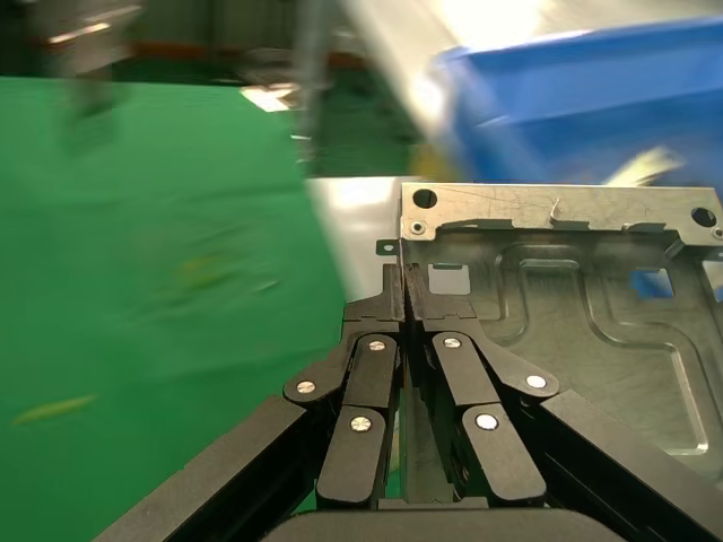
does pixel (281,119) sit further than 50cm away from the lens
yes
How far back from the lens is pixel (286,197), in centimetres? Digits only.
66.5
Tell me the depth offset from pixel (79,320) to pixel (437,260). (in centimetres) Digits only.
-33.2
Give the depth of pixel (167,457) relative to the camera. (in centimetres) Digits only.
43.2
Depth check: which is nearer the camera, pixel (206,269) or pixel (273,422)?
pixel (273,422)
